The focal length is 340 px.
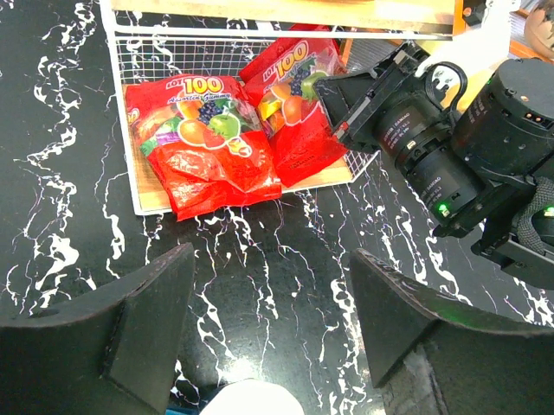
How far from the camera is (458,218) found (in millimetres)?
251

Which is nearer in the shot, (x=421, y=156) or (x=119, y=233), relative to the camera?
(x=421, y=156)

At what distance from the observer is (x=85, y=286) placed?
341 millimetres

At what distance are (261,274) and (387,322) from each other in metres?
0.30

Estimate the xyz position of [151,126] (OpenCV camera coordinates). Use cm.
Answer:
(-14.0, -9.3, 37.3)

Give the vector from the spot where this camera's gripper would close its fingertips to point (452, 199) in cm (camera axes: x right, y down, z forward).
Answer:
(12.8, -2.8, 9.4)

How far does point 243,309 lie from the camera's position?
376 mm

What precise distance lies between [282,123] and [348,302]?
0.760 ft

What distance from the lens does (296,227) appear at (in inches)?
17.39

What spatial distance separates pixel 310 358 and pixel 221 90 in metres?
0.33

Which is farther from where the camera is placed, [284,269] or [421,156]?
[284,269]

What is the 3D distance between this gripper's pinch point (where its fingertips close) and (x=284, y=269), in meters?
0.27

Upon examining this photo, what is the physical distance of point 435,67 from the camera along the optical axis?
263mm

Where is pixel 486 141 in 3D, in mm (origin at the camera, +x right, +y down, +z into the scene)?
(129, -43, 207)

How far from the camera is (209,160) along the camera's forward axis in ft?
1.22

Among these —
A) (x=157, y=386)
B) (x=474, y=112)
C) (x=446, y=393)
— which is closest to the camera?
(x=446, y=393)

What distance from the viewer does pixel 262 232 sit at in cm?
42.5

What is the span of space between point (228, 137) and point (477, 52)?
0.25 meters

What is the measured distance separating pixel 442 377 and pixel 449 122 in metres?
0.24

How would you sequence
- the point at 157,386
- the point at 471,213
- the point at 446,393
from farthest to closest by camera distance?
the point at 471,213, the point at 157,386, the point at 446,393

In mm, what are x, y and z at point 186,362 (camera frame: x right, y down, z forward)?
(-92, 153, 337)

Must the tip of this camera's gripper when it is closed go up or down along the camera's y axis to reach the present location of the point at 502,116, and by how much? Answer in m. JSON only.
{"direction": "up", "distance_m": 0.074}

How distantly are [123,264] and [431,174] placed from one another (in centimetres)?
31.3

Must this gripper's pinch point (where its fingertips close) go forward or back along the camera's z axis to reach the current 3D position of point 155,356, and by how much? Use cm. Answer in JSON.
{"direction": "back", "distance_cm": 5.1}

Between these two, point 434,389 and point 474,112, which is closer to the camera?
point 434,389

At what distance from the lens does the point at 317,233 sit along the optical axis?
0.45 metres

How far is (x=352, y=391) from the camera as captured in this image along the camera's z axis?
0.37 m
